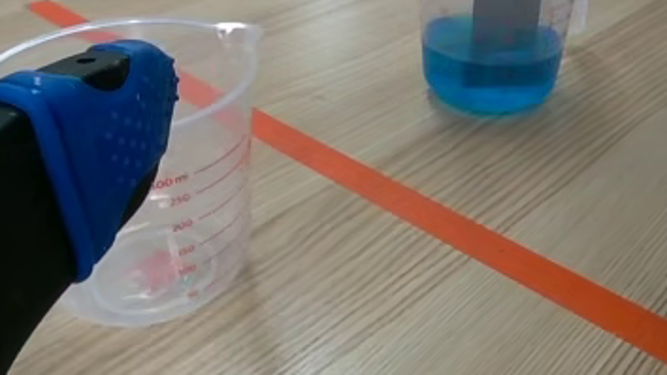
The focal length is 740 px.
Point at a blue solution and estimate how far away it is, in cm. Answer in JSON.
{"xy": [507, 78], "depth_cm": 39.0}
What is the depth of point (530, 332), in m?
0.26
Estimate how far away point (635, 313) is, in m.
0.27
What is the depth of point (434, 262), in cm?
29.5
